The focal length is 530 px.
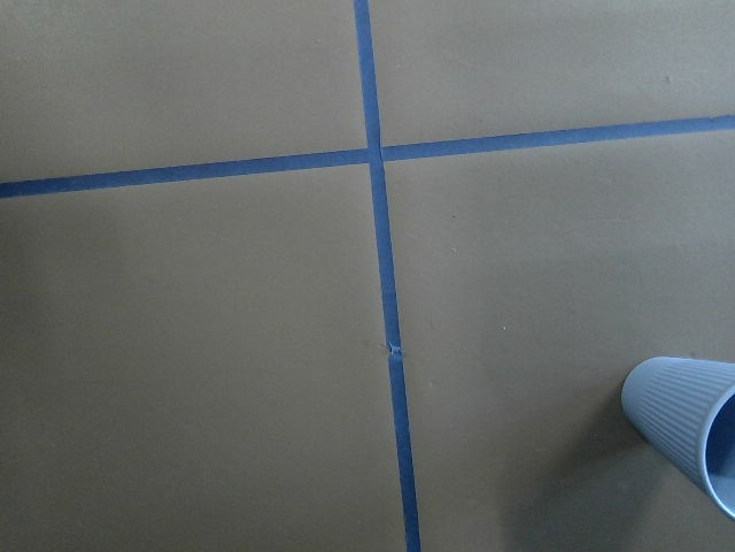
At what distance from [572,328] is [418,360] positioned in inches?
4.25

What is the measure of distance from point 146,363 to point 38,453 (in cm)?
9.5

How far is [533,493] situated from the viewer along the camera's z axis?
37.0 centimetres

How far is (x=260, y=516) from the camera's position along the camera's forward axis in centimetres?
36.5

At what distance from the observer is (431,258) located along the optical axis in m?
0.362

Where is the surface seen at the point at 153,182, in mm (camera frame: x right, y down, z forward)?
(-143, -64, 355)

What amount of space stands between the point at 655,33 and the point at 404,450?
33.1cm

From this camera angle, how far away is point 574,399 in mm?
368

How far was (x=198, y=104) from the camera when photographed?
0.354 metres

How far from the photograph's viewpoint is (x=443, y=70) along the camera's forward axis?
0.358m

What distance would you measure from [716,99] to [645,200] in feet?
0.277

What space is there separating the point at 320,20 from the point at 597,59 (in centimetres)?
18.8

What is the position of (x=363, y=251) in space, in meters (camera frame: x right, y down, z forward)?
(-0.003, -0.019, 0.361)

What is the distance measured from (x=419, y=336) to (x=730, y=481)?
20.2 centimetres

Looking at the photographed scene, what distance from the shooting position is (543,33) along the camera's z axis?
1.178 feet

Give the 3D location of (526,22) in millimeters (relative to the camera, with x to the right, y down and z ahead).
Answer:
(107, -172, 359)

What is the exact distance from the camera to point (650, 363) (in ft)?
1.180

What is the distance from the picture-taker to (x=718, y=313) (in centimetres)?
36.9
